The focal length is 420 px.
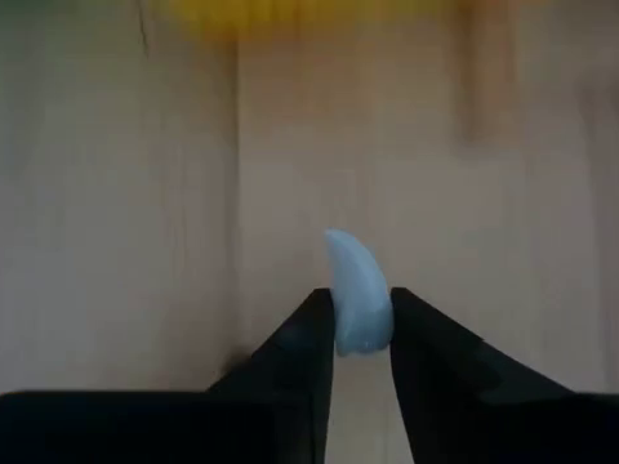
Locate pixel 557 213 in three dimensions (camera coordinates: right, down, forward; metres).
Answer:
(0.080, -0.006, 0.132)

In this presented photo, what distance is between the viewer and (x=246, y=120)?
5.30 inches

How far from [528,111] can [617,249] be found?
0.173ft

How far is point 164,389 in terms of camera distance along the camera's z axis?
0.408ft

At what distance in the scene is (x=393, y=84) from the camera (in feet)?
0.448

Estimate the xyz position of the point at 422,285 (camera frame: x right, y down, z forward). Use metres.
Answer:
(0.035, 0.017, 0.129)

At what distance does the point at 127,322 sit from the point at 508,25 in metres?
0.157

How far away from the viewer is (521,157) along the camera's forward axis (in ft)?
0.441

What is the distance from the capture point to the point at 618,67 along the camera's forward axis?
13.8 cm

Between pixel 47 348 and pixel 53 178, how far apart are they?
0.052 meters

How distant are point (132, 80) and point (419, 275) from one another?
0.365ft

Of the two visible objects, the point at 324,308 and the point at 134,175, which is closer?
the point at 324,308

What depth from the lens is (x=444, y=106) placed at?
0.446 feet

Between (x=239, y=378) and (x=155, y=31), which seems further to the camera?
(x=155, y=31)

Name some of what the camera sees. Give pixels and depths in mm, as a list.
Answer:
- white trinket [355, 290]: 108 mm

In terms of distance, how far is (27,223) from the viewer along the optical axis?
13.0 centimetres

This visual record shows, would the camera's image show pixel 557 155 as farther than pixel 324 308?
Yes

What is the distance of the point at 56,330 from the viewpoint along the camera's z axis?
12.6cm
